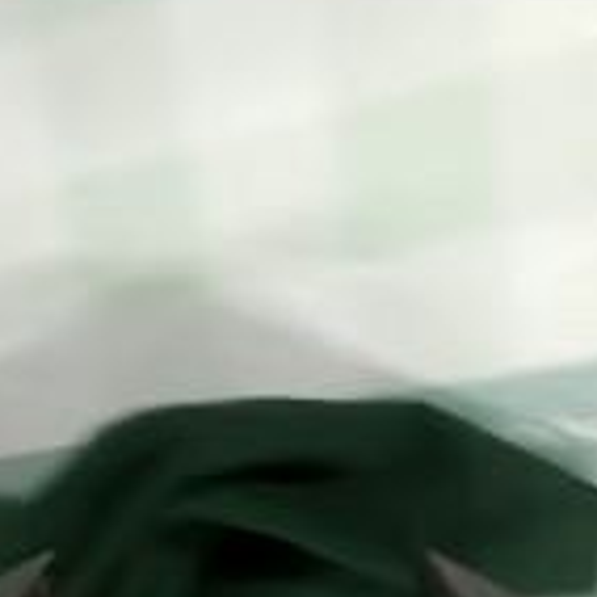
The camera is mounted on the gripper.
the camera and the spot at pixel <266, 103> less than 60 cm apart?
Yep

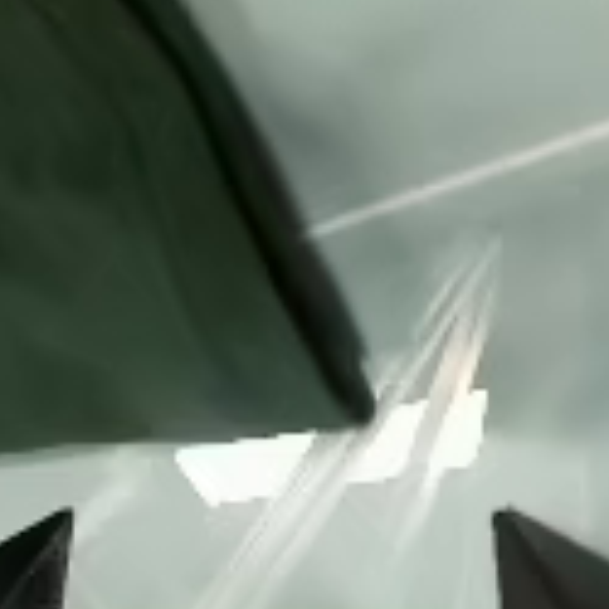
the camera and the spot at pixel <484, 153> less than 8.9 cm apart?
Nope

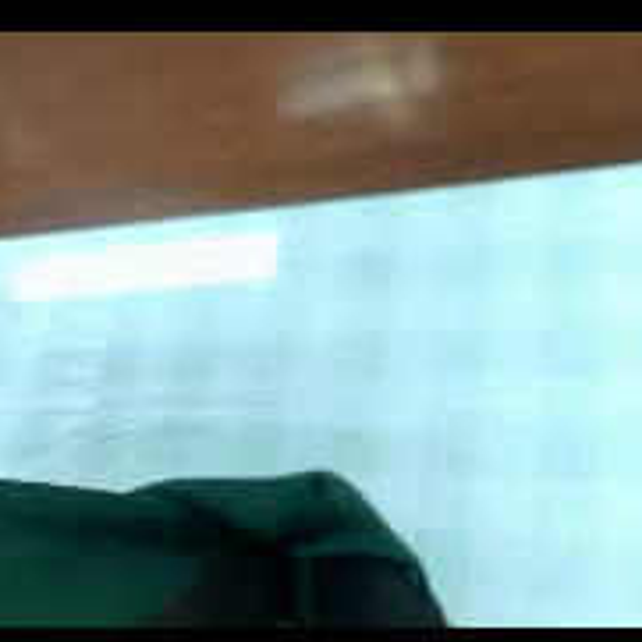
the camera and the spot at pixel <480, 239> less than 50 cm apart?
Nope

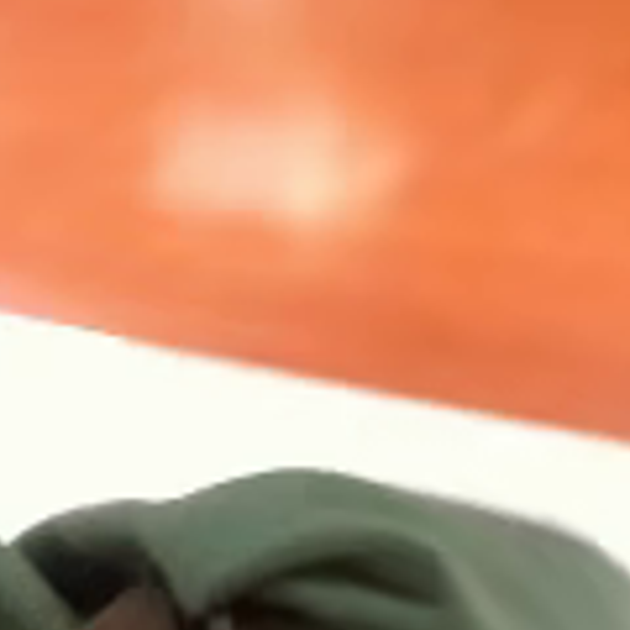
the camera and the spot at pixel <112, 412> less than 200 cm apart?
Yep

